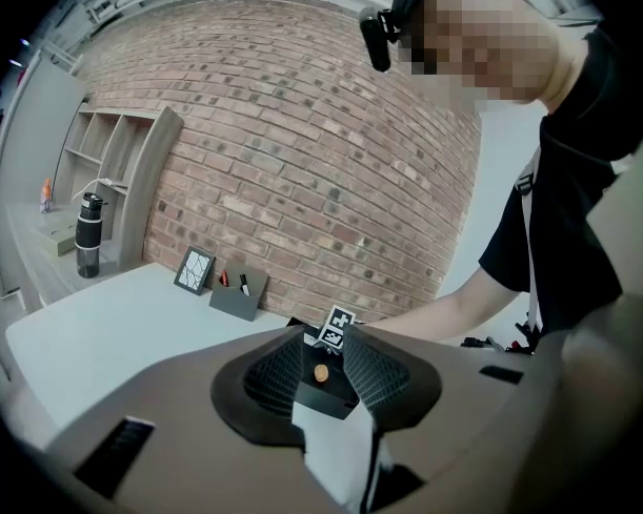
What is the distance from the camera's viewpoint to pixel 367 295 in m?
0.665

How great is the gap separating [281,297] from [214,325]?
26.1 cm

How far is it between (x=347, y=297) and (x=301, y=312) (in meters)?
0.201

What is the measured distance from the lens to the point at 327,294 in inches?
24.97

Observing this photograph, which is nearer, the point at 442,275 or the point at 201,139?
the point at 201,139

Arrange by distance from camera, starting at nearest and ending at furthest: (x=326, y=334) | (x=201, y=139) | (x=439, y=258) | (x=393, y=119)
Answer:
(x=326, y=334) < (x=201, y=139) < (x=393, y=119) < (x=439, y=258)

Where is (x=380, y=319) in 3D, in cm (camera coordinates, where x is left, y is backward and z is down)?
(-28.0, -70.8, 29.9)

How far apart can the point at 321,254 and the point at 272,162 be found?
378mm

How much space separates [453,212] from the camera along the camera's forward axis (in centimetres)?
64.4

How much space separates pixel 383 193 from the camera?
22.56 inches

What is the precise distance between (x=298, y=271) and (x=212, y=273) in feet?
1.103

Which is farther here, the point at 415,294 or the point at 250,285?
the point at 415,294

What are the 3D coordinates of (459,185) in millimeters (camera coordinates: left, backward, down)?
(-711, -618, -367)

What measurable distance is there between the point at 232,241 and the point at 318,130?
1.676ft

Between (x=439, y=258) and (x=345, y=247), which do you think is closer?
(x=345, y=247)

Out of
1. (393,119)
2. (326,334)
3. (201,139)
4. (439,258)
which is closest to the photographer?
(326,334)

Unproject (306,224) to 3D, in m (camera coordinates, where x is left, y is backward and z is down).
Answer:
(0.053, -0.559, -0.117)

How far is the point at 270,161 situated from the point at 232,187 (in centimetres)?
16.4

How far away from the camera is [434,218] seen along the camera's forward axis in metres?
0.632

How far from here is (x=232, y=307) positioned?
0.491 m

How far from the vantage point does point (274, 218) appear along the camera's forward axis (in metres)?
0.537

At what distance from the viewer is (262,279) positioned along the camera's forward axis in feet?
1.820

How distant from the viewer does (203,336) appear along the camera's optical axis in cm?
35.7
